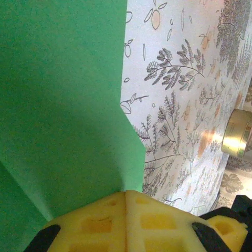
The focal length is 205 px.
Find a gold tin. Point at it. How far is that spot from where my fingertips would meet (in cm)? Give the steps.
Where the fingertips would meet: at (125, 201), depth ≈ 9.4 cm
Gold tin: at (236, 140), depth ≈ 39.1 cm
Ahead = object depth − fingertip depth = 39.1 − 9.4 = 29.7 cm
Right of the fingertips ≈ 21.7 cm
Down from the fingertips ≈ -0.7 cm
Straight-line distance = √(ahead² + right² + down²) = √(29.7² + 21.7² + (-0.7)²) = 36.8 cm
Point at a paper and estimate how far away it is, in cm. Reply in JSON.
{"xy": [47, 94], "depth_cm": 5.8}
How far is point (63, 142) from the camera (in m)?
0.066
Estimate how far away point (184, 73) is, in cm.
15.7
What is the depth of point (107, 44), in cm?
8.1
